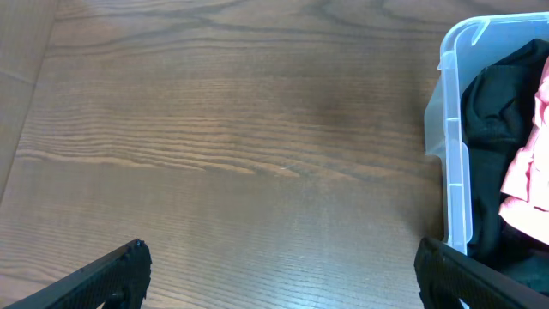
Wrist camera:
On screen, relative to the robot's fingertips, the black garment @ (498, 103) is higher.
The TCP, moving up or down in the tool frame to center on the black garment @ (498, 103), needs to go 0.004 metres up.
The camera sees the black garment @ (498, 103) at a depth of 0.251 metres.
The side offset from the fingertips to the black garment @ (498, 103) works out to 0.202 metres right.
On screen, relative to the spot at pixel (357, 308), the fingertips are higher.
